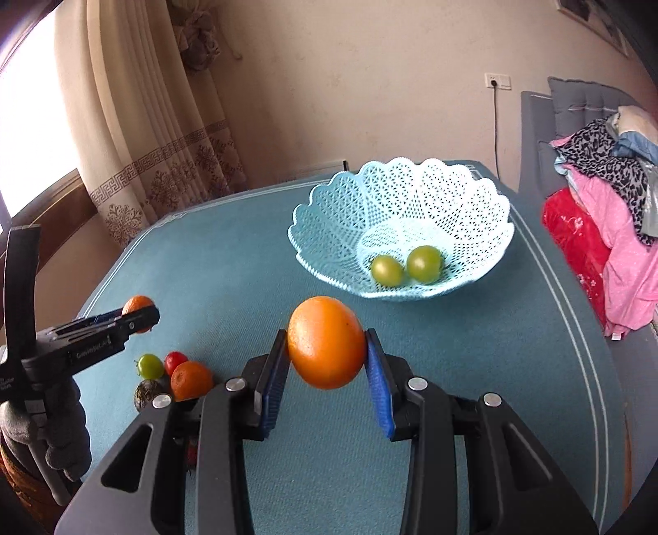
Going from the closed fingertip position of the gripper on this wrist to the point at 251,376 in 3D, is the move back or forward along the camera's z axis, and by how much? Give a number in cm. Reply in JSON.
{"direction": "back", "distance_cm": 4.7}

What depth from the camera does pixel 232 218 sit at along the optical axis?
1.435 ft

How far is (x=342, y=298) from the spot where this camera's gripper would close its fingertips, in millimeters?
113

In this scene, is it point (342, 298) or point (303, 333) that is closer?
point (303, 333)

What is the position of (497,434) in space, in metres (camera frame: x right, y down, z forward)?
(0.048, 0.046, 0.047)

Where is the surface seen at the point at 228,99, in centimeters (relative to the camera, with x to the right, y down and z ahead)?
(-55.5, -96.3, 110.2)

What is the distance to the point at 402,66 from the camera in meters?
0.942

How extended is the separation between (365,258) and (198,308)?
0.203 meters

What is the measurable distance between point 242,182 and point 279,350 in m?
1.467

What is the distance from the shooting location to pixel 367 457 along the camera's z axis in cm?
13.1

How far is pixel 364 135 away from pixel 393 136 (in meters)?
0.158

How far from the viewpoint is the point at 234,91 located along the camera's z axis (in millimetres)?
1070

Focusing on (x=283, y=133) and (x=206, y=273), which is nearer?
(x=206, y=273)

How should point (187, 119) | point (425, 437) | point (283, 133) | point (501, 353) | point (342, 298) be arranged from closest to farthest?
point (425, 437) < point (501, 353) < point (342, 298) < point (187, 119) < point (283, 133)

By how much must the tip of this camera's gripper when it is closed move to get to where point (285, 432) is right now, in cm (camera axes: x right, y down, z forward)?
(-3.1, 8.1, 2.6)

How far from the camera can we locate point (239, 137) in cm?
125.8

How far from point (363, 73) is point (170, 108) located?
938 mm

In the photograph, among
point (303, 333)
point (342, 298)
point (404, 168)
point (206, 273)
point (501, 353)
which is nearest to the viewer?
point (303, 333)

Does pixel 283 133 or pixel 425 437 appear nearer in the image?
pixel 425 437

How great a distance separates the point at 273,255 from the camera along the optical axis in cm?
31.8

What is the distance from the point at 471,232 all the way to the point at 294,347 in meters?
0.222

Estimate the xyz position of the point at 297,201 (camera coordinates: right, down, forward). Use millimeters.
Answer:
(-50, -120, 424)

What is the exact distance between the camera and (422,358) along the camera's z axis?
0.573 ft

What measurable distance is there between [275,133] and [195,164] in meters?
0.511

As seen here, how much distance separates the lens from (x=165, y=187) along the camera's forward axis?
686 millimetres

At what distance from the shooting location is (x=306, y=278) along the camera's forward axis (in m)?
0.274

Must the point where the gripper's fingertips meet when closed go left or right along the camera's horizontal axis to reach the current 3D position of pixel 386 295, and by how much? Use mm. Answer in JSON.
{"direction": "right", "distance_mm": 38}
